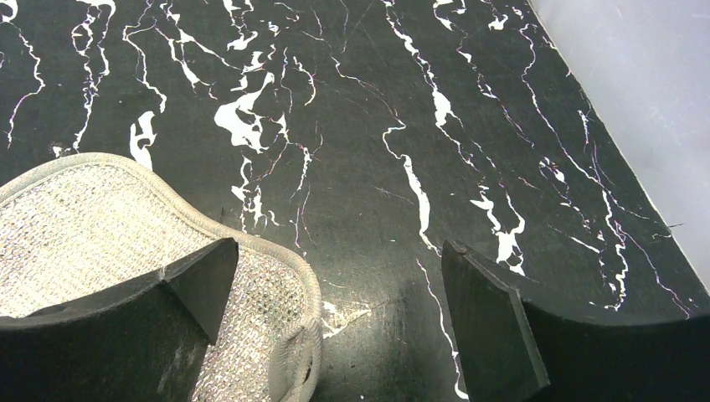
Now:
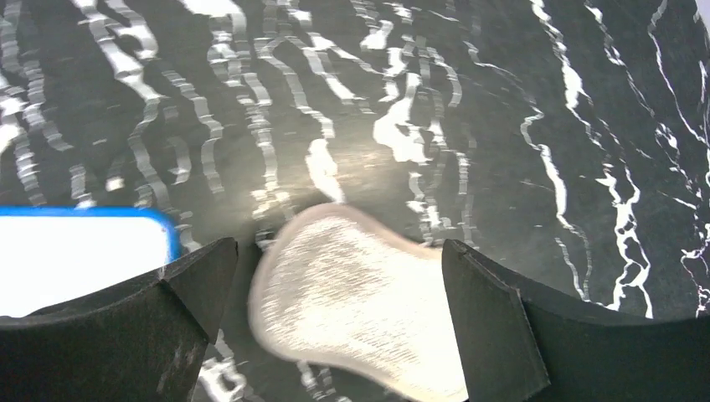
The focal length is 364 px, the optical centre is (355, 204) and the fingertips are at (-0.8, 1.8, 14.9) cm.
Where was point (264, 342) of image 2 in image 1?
out of view
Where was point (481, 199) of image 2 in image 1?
[323, 199]
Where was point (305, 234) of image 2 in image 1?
[68, 178]
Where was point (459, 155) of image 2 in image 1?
[305, 150]
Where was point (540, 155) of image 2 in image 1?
[402, 165]
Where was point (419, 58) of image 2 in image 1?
[283, 63]
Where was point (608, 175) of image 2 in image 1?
[485, 198]
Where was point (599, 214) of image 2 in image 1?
[474, 240]
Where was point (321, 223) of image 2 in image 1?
[94, 170]
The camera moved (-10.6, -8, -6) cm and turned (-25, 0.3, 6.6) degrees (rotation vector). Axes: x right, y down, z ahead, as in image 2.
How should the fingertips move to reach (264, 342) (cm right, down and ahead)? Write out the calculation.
Match in image 1: out of view, so can't triangulate
Estimated depth ~ 20.3 cm
Right of the camera = (x - centre x) * depth / focal length = (264 - 355) * 20.3 / 364 = -5.1 cm
Down from the camera = (y - centre y) * depth / focal length = (342 - 204) * 20.3 / 364 = 7.7 cm
Offset = (right, down, depth) - fingertips = (-5.1, 7.7, 20.3) - (-0.8, 1.8, 14.9) = (-4.3, 5.9, 5.4) cm
Would the fingertips close on that exact spot? no
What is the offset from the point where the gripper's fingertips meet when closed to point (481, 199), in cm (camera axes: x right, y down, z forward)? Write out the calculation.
Match in image 1: (323, 199)
Lens distortion: small
Without the rotation = (323, 199) rotated by (25, -0.3, -6.6) degrees = (307, 33)
Shift in x = 307 - 481 = -174 px
Pixels from centre = 307 - 355 = -48 px
Depth = (focal length * move right - pixels from centre * move ahead) / shift = (364 * (-10.6) - (-48) * (-6)) / (-174) = (-3858.4 - 288) / (-174) = -4146.4 / (-174) = 23.8 cm
Right of the camera = (x - centre x) * depth / focal length = (481 - 355) * 23.8 / 364 = 8.2 cm
Down from the camera = (y - centre y) * depth / focal length = (199 - 204) * 23.8 / 364 = -0.3 cm
Offset = (right, down, depth) - fingertips = (8.2, -0.3, 23.8) - (-0.8, 1.8, 14.9) = (9.0, -2.1, 8.9) cm
Would the fingertips close on that exact spot? no
